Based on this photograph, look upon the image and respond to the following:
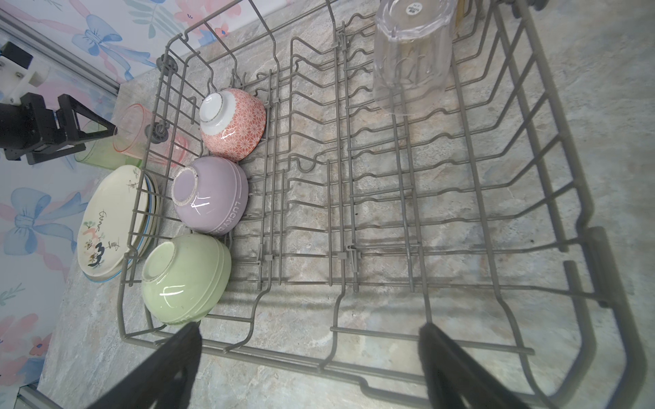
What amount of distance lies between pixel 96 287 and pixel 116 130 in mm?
311

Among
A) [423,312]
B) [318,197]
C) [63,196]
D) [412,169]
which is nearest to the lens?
[423,312]

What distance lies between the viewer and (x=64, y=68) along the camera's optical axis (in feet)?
1.938

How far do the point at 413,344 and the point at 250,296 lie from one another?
0.205 metres

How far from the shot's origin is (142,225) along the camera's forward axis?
392mm

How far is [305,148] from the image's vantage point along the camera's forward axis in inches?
13.10

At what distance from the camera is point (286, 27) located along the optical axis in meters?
0.410

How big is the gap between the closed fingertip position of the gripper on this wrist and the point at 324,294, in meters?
0.188

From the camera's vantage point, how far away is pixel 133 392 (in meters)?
0.060

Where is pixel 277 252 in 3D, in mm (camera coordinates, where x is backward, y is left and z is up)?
(-314, 45, -61)

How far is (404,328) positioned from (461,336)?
0.049m

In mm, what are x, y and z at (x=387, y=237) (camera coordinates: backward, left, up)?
(-258, -87, -35)

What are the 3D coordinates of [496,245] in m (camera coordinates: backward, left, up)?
(-0.216, -0.177, -0.036)

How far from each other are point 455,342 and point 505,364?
180mm

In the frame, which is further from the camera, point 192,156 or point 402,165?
point 192,156

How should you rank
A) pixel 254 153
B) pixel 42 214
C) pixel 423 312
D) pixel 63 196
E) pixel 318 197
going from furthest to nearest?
pixel 63 196
pixel 42 214
pixel 254 153
pixel 318 197
pixel 423 312

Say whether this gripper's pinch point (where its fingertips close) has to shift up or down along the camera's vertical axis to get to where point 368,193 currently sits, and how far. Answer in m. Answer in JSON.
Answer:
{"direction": "up", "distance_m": 0.063}

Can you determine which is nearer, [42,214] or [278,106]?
[278,106]

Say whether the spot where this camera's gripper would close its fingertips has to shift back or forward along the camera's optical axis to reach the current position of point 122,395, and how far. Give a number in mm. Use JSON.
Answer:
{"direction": "back", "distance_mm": 35}

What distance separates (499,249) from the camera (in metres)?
0.212

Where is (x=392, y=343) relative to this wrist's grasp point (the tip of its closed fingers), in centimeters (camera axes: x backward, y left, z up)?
(-14.0, -8.6, -8.3)

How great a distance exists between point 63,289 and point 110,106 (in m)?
0.489

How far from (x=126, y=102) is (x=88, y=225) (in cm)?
33.0

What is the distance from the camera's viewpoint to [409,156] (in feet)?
0.854

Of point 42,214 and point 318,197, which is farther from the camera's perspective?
point 42,214

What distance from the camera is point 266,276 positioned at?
0.312 m

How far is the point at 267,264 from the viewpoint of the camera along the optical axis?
1.035 ft
